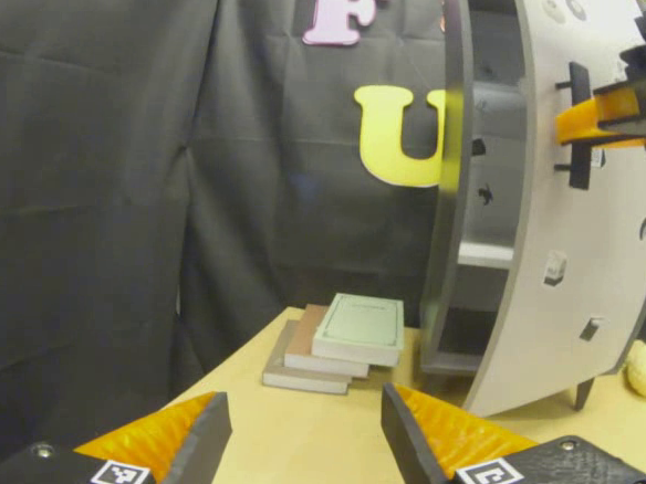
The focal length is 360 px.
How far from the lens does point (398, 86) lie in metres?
0.93

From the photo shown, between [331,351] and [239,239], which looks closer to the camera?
[331,351]

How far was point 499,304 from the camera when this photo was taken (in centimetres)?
79.0

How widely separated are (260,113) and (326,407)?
921 mm

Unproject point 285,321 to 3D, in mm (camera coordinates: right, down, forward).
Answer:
(-104, 260, 987)

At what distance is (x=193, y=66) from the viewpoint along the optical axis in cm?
95.4

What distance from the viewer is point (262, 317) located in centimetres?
110.2

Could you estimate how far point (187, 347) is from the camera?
1.13 meters

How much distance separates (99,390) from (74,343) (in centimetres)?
20.1

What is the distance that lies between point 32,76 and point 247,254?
841 mm

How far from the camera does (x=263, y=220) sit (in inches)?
41.40

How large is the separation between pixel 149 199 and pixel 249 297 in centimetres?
46.2

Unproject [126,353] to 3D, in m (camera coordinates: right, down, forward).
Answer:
(-0.570, 0.384, 0.877)

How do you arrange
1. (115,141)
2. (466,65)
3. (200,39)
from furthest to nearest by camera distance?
(200,39)
(115,141)
(466,65)

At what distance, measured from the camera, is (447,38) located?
0.61 meters

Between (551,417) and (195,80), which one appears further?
(195,80)

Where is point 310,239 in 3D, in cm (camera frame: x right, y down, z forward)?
(-3.7, -0.9, 103.5)

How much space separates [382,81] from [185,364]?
124.5 cm

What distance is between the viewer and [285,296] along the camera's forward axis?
3.575 feet

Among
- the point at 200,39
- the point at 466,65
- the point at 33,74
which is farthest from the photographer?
the point at 200,39

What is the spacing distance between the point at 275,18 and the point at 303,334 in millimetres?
1111

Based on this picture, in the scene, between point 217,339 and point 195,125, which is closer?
point 195,125

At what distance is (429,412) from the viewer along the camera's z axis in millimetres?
126
